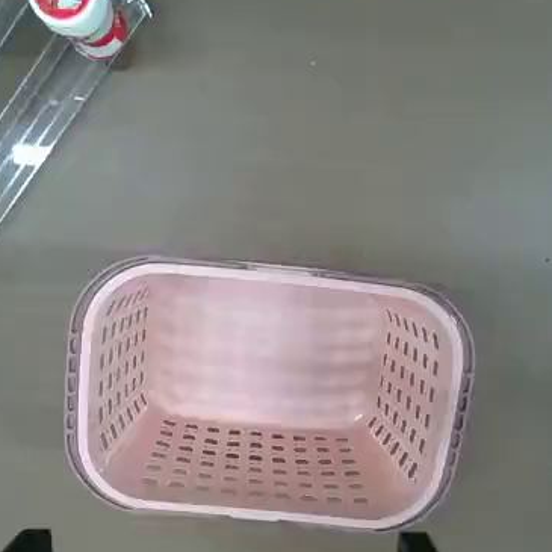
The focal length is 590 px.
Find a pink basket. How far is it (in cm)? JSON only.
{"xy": [242, 390], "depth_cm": 61.2}
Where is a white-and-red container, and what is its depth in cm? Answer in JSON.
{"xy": [73, 8], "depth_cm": 42.7}
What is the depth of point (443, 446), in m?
0.45
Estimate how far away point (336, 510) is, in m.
0.47
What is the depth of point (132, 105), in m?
0.56
